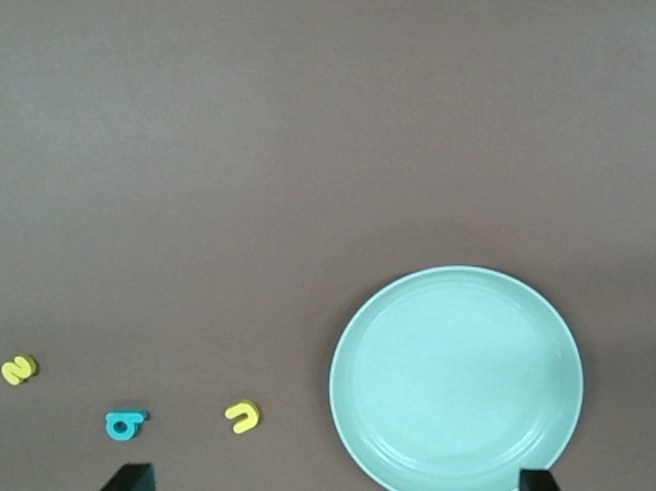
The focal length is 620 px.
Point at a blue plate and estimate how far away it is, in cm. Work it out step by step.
Location: (455, 375)
Edge pixels: (330, 386), (581, 386)
Span in the image = 581 - 330 = 251 px
Actual span ≈ 19.7 cm
Distance = focal length * actual span / span in the image = 620 * 19.7 / 251 = 48.7 cm
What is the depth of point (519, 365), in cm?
50.0
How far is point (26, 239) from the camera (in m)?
0.499
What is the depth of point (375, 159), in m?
0.484
